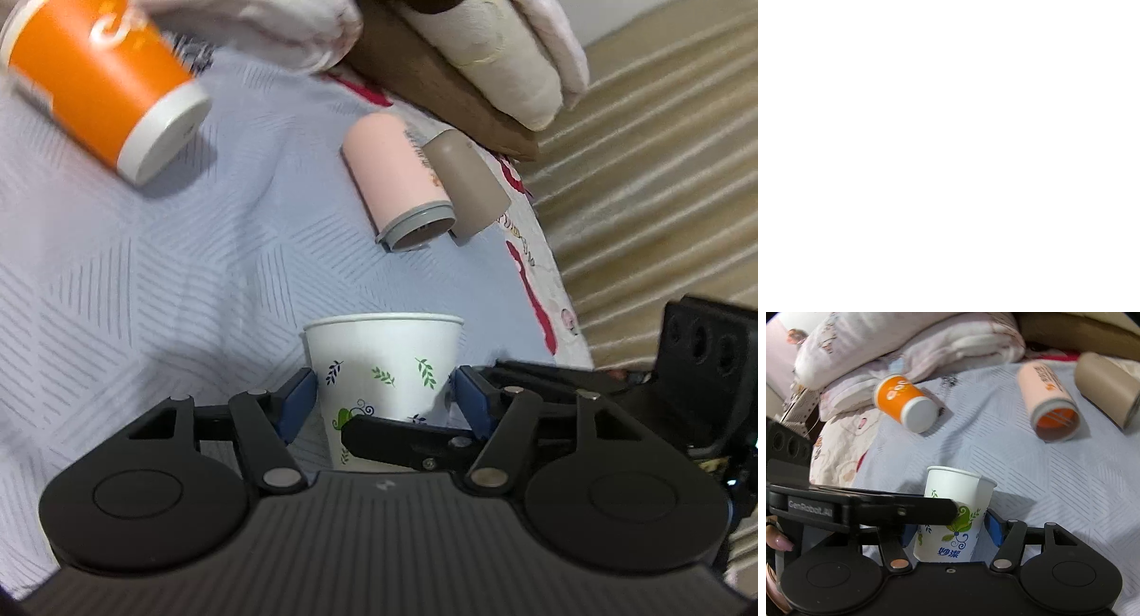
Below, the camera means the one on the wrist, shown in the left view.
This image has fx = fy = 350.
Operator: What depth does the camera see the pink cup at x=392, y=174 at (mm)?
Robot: Close to 258 mm.
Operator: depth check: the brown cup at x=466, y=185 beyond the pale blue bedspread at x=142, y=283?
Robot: Yes.
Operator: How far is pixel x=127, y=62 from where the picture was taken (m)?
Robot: 0.10 m.
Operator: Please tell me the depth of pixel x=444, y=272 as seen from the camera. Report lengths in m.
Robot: Pixel x=444, y=272 sits about 0.35 m away.
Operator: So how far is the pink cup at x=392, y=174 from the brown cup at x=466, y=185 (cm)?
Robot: Around 12 cm, point to point.
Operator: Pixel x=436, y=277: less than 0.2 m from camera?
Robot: No.
